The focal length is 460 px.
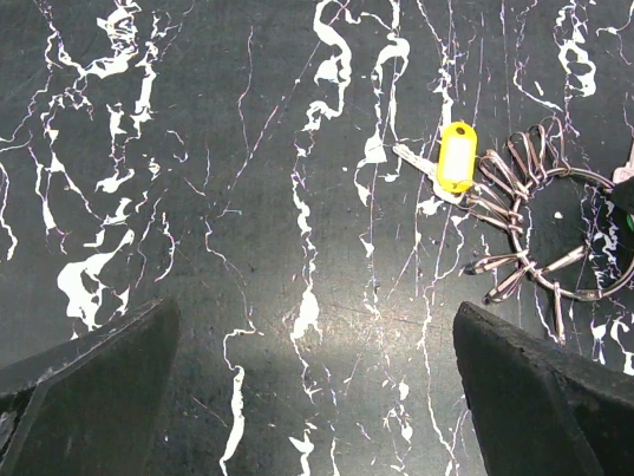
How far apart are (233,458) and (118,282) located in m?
0.114

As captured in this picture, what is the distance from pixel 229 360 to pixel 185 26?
0.213 meters

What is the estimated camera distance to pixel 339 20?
0.311 metres

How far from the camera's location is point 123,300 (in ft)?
0.835

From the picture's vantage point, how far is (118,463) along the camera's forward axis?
0.104 metres

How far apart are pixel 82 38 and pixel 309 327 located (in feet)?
0.756

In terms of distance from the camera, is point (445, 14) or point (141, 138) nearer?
point (141, 138)

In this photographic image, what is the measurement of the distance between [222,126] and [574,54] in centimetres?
24.5

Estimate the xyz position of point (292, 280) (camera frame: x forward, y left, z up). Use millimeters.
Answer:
(264, 14, -24)

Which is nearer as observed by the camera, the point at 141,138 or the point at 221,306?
the point at 221,306

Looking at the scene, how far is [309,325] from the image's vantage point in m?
0.259

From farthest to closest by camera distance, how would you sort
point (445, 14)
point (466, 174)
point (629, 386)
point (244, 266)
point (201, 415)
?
point (445, 14) → point (466, 174) → point (244, 266) → point (201, 415) → point (629, 386)

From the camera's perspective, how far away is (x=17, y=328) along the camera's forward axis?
0.247 m

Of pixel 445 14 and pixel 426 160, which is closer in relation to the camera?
pixel 426 160

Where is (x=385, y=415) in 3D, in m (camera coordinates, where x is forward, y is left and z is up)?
(0.249, -0.037, -0.097)

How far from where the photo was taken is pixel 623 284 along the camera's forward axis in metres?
0.278

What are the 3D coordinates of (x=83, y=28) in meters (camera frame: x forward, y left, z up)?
(0.295, 0.148, 0.133)

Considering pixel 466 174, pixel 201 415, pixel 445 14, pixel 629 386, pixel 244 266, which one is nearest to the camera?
pixel 629 386

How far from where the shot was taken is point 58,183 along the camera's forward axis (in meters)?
0.268

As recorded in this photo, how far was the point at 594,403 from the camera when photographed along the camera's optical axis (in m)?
0.071

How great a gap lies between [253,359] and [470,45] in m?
0.248

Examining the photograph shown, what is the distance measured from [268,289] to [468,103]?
176 mm

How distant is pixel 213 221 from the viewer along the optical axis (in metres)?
0.270
